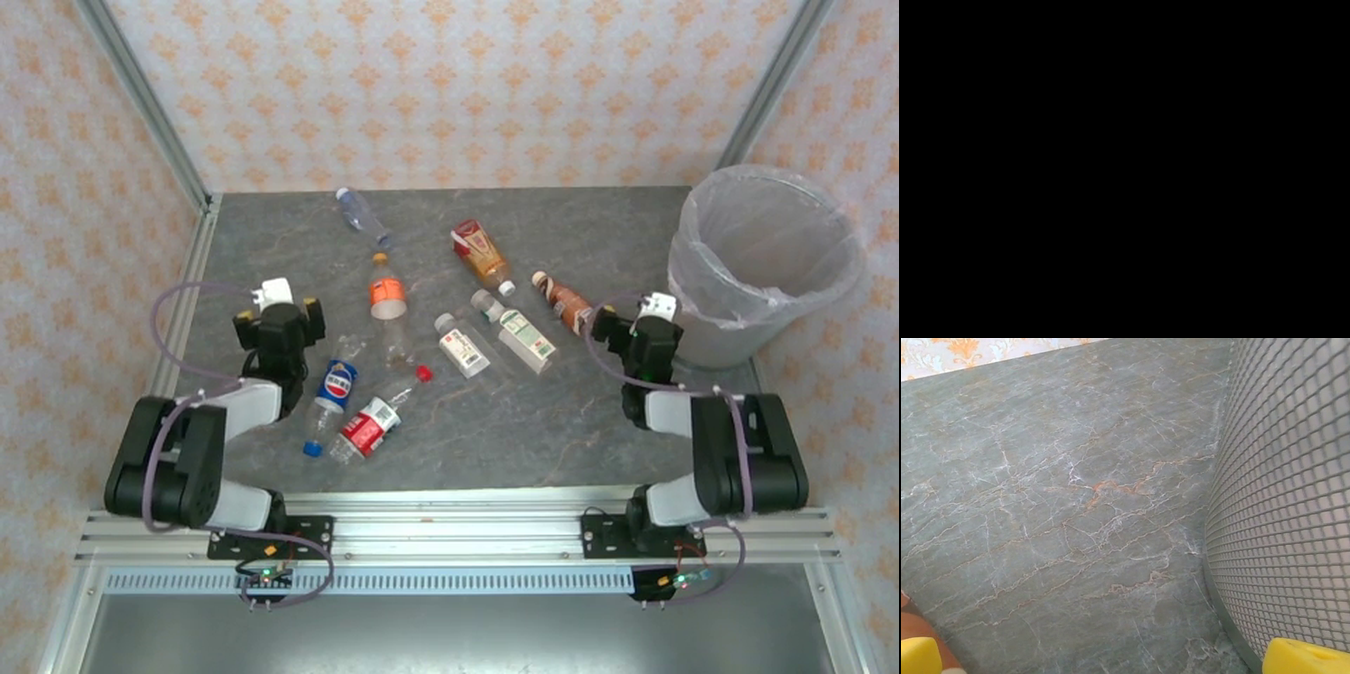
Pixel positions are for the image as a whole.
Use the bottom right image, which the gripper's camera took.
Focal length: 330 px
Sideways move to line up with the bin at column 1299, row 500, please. right: 2.2 in
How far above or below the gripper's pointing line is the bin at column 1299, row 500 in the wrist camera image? up: 1.6 in
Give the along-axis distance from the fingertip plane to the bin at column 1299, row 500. about 0.7 in
